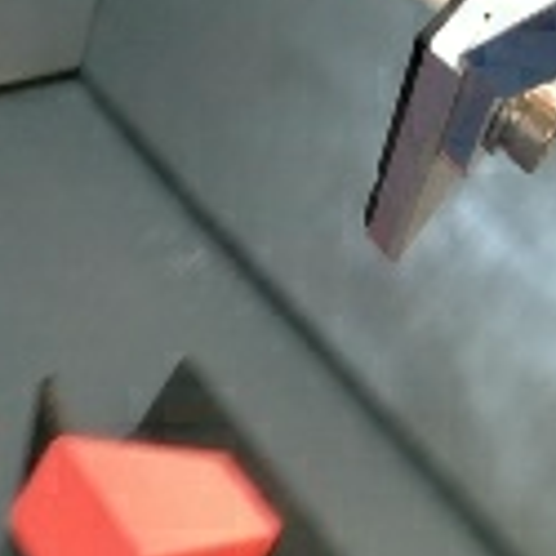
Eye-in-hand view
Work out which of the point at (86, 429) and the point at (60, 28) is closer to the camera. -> the point at (86, 429)
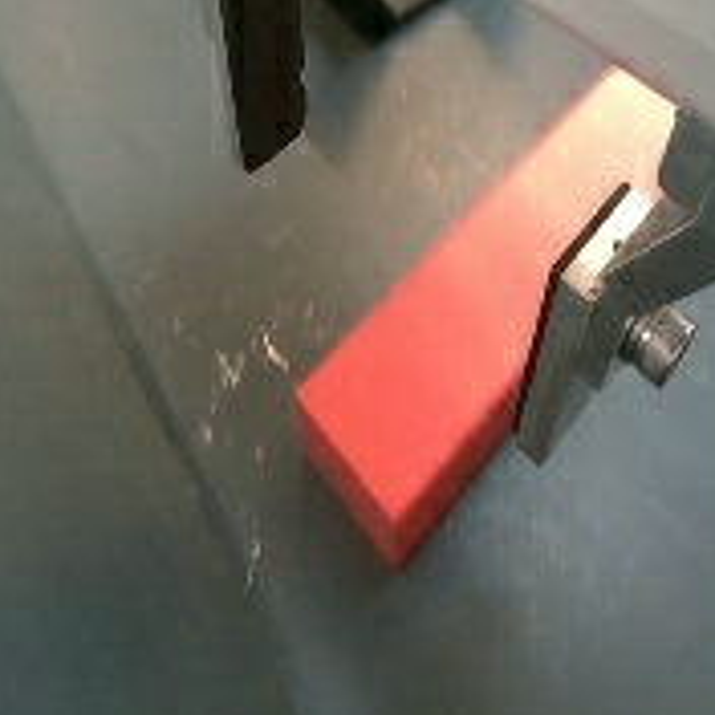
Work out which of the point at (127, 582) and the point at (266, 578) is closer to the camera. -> the point at (127, 582)
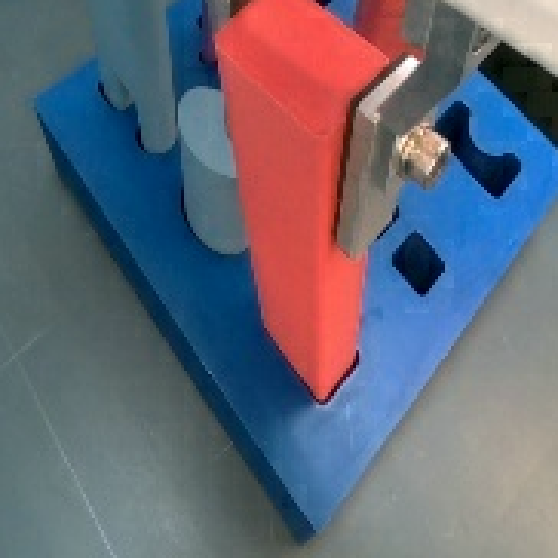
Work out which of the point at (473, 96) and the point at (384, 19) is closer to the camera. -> the point at (384, 19)
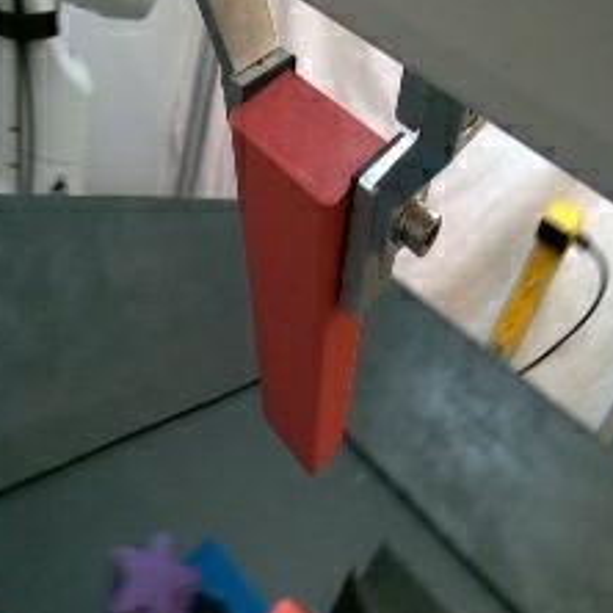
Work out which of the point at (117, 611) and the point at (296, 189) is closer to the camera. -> the point at (296, 189)
